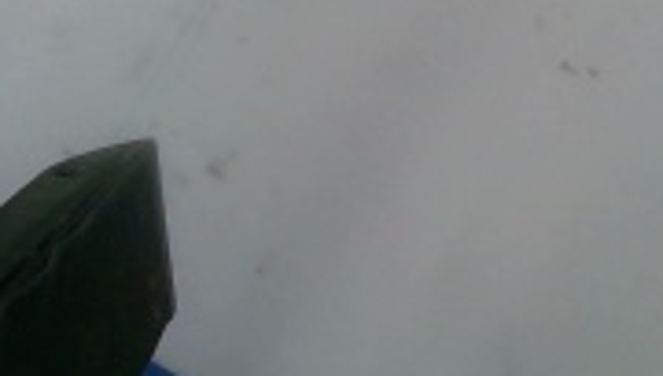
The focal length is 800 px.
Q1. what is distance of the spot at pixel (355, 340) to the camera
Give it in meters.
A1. 0.318

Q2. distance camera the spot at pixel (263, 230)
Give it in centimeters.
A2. 32.0

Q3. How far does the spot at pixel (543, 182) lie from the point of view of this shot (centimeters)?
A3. 30.8

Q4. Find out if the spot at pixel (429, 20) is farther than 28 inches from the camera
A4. no

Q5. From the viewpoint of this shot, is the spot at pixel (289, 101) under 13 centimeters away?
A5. no

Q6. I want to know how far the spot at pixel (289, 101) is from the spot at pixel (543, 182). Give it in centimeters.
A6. 10.5

